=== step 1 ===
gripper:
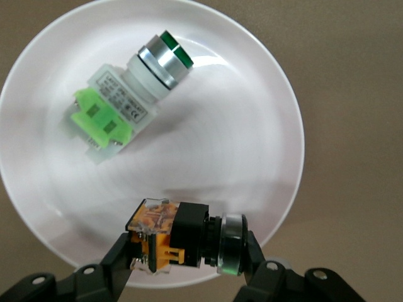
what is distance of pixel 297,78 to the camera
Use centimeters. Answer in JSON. {"value_cm": 15.6}
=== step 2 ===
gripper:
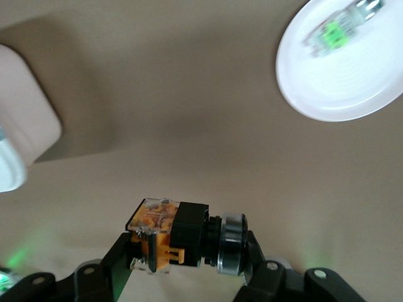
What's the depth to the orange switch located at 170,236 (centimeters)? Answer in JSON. {"value_cm": 12.9}
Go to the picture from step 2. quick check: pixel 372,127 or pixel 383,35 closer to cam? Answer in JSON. {"value": "pixel 383,35"}
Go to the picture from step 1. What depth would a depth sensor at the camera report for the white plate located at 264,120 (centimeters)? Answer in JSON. {"value_cm": 15.7}
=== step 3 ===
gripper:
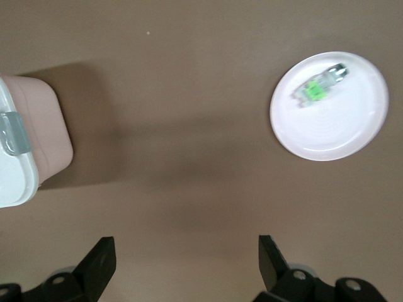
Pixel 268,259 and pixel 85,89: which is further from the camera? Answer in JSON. {"value": "pixel 85,89"}
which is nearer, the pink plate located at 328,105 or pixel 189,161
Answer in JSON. {"value": "pink plate located at 328,105"}
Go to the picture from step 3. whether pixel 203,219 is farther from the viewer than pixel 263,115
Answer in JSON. {"value": true}
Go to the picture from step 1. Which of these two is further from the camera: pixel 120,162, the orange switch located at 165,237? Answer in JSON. {"value": "pixel 120,162"}
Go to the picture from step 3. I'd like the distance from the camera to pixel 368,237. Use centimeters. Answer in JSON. {"value_cm": 47.8}
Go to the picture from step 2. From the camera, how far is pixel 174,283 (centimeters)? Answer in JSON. {"value_cm": 74.2}
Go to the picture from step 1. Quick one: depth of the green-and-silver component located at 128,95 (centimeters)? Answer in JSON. {"value_cm": 12.7}
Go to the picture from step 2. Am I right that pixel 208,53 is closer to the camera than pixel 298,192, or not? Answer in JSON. {"value": true}
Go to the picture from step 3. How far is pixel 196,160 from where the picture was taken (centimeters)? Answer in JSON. {"value_cm": 49.2}
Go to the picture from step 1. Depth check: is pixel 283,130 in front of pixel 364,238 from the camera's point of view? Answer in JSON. {"value": true}
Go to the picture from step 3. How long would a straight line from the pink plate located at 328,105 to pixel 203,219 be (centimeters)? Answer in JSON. {"value_cm": 33.1}
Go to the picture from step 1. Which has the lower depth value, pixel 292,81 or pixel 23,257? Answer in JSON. {"value": "pixel 292,81"}
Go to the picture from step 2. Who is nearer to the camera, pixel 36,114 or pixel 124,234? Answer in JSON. {"value": "pixel 124,234"}
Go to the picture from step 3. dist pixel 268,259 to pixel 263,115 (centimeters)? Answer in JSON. {"value_cm": 35.3}
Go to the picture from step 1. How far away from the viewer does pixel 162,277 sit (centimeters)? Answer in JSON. {"value_cm": 17.6}
